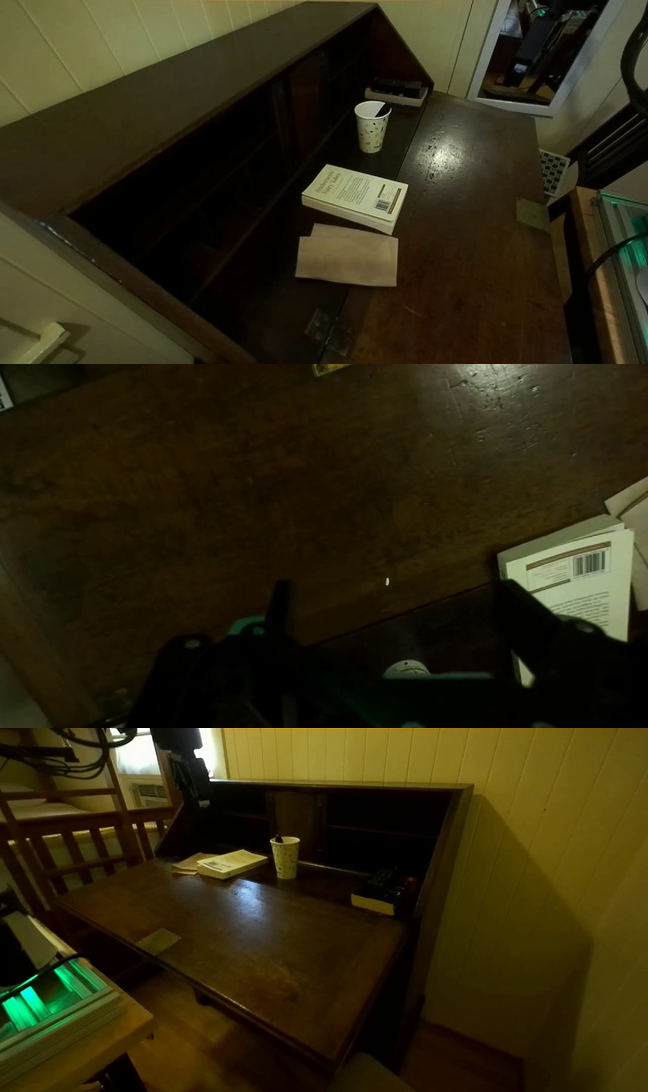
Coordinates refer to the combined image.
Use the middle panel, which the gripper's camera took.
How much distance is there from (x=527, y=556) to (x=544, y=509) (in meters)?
0.053

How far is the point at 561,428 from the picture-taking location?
14.14 inches

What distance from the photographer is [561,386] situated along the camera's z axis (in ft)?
1.135

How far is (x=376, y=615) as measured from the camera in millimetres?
419

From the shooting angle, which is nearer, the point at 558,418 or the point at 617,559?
the point at 558,418

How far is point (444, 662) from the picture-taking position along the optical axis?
455mm

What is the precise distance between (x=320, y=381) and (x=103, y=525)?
24.4 cm

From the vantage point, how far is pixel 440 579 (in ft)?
1.341

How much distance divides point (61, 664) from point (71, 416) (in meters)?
0.267

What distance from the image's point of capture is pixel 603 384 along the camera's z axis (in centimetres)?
34.9

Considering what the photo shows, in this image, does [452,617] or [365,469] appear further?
[452,617]

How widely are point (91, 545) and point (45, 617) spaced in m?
0.101

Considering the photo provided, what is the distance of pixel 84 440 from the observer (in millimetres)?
331

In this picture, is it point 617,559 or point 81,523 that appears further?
point 617,559

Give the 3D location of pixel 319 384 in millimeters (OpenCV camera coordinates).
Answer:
(-6, -145, 329)

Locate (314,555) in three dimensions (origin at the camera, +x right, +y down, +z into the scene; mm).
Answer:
(-13, 8, 384)

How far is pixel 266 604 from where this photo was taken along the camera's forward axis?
15.73 inches

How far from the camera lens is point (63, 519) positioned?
35.3cm

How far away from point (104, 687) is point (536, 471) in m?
0.522

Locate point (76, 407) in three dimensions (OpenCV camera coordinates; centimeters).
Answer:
(-21.5, -12.2, 32.0)

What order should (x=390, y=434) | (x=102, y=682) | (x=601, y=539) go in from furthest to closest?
(x=102, y=682) > (x=601, y=539) > (x=390, y=434)

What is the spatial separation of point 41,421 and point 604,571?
564 mm

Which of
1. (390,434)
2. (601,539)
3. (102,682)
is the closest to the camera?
(390,434)
